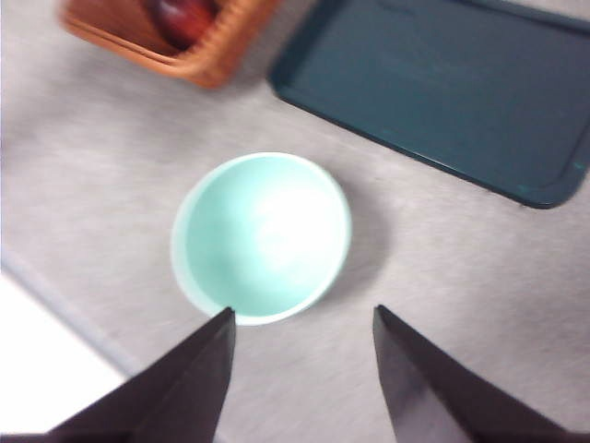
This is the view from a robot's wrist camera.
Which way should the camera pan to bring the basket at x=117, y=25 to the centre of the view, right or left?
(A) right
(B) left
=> B
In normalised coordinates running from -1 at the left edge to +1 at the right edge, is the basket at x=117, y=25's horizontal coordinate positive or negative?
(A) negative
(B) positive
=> A
